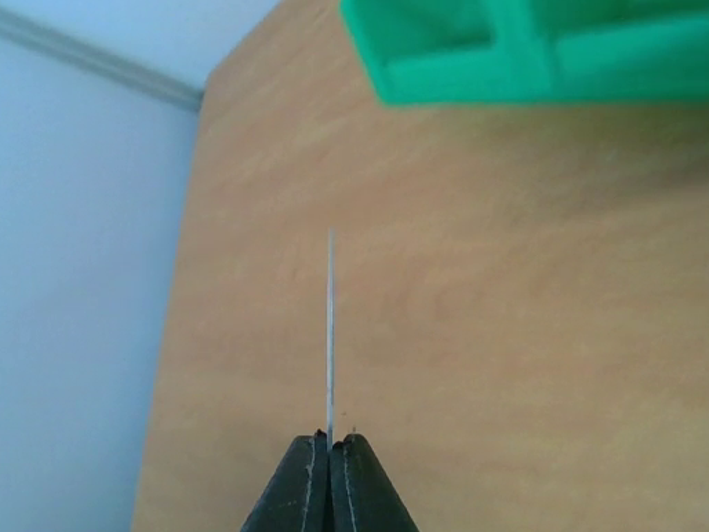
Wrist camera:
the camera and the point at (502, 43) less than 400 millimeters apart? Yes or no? yes
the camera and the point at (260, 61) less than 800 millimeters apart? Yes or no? yes
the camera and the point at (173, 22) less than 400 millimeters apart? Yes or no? no
